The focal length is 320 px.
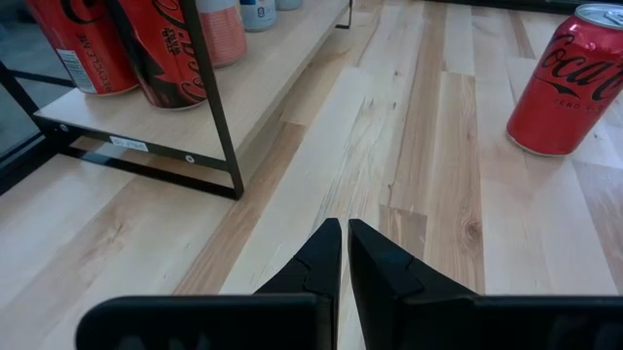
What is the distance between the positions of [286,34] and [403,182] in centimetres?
24.8

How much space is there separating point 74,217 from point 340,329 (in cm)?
23.1

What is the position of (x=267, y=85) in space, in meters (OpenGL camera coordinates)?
(-0.047, 0.093, -0.315)

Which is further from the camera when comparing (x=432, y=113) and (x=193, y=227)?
(x=432, y=113)

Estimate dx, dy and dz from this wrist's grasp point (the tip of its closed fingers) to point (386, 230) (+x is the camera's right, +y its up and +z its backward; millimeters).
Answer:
(47, -23, -140)

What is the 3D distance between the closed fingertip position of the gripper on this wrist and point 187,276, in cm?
15.8

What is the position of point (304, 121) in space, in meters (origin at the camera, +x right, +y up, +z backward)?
(-0.011, 0.063, -0.348)

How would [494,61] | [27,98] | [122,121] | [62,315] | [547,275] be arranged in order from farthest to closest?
[494,61] > [27,98] > [122,121] > [547,275] > [62,315]

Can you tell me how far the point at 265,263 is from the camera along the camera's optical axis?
22.9 cm

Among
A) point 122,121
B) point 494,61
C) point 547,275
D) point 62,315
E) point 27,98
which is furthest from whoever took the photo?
point 494,61

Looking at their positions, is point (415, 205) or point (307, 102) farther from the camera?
point (307, 102)

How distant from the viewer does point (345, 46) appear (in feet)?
1.576

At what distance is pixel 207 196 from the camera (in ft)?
0.894

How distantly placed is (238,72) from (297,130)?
0.285 ft

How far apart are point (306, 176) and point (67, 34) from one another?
0.730ft

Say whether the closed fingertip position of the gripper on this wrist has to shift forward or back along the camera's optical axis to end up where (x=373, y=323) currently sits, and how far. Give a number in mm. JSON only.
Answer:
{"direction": "back", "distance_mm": 34}

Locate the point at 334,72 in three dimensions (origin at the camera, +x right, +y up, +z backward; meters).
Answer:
(0.027, 0.143, -0.423)

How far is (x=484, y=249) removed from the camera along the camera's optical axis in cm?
23.8

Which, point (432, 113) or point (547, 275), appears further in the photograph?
point (432, 113)

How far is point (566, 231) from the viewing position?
24.8 cm

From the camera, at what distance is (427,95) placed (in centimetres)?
38.6

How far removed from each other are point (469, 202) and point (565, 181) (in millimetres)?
101

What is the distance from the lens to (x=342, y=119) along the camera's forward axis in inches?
13.85

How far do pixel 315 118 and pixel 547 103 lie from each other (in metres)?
0.219

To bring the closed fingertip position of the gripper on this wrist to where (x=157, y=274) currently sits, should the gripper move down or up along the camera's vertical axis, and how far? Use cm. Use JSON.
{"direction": "down", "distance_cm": 4.9}

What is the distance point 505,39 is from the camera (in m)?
0.505

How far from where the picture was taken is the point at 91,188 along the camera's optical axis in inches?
10.98
